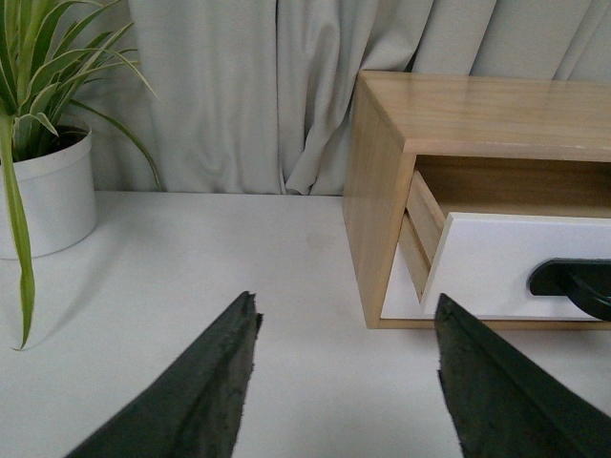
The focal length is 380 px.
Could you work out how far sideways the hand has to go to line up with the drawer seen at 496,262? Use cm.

11.1 centimetres to the right.

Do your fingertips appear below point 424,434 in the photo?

No.

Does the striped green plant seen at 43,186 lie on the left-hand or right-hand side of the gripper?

Left.

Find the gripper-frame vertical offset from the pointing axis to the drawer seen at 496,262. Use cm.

6.5 centimetres down.

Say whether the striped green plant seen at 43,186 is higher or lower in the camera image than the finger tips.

Higher.

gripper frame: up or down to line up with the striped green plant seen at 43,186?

Down.

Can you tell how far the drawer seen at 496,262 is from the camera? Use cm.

~23.7 centimetres.

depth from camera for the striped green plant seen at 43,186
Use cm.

~42.5 centimetres.

